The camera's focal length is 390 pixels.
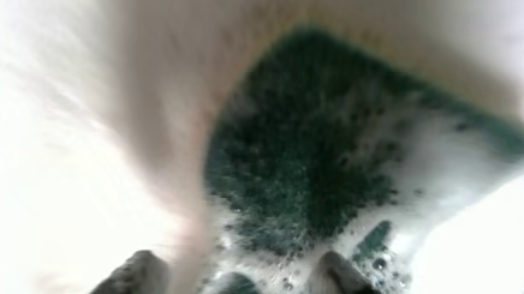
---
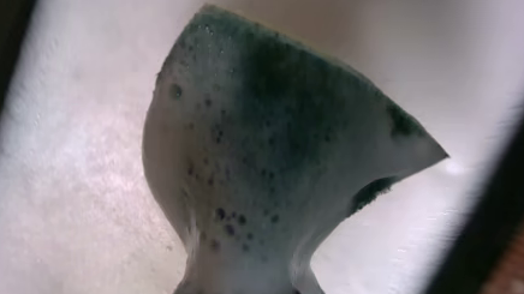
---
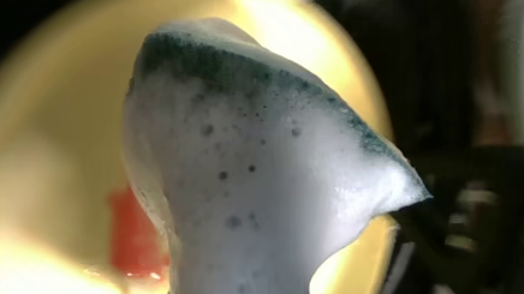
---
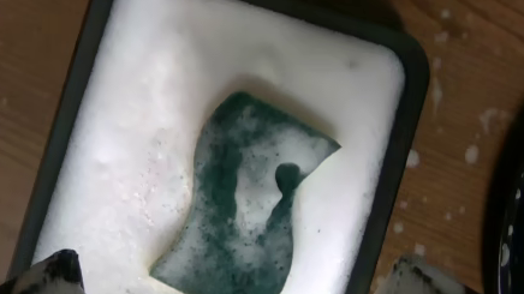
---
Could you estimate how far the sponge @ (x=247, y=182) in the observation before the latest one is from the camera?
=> 77 mm.
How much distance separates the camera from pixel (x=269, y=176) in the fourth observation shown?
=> 214 mm.
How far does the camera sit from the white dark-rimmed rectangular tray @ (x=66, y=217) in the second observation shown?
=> 159 mm.
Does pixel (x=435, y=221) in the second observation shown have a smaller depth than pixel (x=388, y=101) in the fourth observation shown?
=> Yes.
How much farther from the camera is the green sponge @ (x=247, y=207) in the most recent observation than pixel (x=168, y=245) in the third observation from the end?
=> 57 mm.
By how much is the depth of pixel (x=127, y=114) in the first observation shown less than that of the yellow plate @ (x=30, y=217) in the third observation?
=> 20 mm.
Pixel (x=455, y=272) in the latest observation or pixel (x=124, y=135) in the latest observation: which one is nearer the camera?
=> Pixel (x=124, y=135) in the latest observation.
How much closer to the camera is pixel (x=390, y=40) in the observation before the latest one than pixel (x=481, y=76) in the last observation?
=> 69 mm.
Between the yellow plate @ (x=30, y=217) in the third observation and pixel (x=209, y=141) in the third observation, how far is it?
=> 75 mm.
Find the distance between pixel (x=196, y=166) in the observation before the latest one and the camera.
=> 78 mm.
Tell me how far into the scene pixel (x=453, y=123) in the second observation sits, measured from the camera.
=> 159 mm.
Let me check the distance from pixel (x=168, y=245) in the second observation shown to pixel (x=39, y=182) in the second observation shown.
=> 61 mm.
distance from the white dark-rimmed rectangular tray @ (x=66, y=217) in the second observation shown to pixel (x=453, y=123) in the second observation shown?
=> 162 mm.
